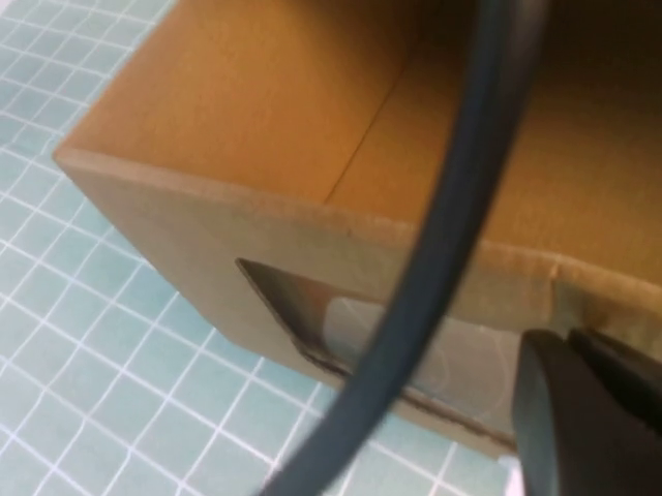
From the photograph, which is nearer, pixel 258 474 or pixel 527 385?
pixel 527 385

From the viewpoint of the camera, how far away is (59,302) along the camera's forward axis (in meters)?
0.389

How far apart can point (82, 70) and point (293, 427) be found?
369 mm

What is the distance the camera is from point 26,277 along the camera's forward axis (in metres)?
0.407

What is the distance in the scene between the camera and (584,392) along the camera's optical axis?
0.090 m

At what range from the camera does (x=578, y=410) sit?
0.085 m

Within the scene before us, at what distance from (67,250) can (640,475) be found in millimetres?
398

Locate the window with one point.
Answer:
(352, 326)

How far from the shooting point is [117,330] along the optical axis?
36.6 centimetres

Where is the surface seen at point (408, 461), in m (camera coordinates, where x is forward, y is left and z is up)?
(0.284, -0.039, -0.093)

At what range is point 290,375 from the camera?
1.058 ft

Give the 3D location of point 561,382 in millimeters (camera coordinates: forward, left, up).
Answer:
(92, -35, -19)

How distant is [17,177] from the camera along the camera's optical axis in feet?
1.526

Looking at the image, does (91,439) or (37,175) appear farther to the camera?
(37,175)

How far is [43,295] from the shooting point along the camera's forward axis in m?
0.395

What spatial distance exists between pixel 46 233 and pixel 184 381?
6.55 inches

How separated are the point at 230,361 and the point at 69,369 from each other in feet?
0.320

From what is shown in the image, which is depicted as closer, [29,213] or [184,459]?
[184,459]
